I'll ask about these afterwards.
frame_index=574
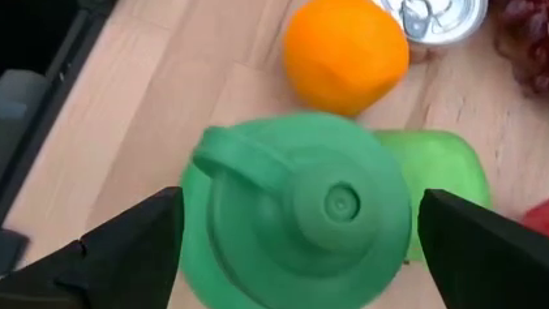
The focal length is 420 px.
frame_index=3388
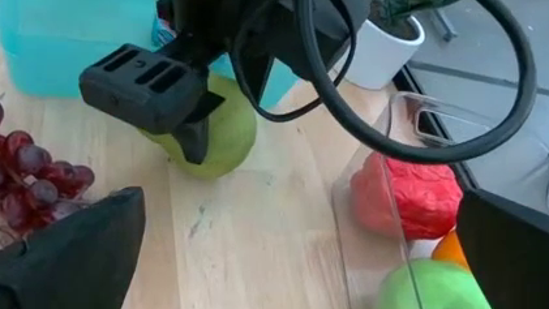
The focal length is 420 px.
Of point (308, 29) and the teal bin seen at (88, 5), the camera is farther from the teal bin seen at (88, 5).
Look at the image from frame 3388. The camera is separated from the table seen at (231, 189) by 34.1cm.
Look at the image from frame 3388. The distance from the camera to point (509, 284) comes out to 8.9cm.
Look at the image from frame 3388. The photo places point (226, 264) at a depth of 30.1cm.
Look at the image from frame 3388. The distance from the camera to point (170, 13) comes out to 23.9cm.
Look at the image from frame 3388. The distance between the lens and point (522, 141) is 230.3cm.
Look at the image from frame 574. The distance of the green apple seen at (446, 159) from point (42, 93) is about 23.9cm.
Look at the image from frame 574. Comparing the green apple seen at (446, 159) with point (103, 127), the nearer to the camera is the green apple seen at (446, 159).
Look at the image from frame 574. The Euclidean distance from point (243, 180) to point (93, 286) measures 4.0cm.
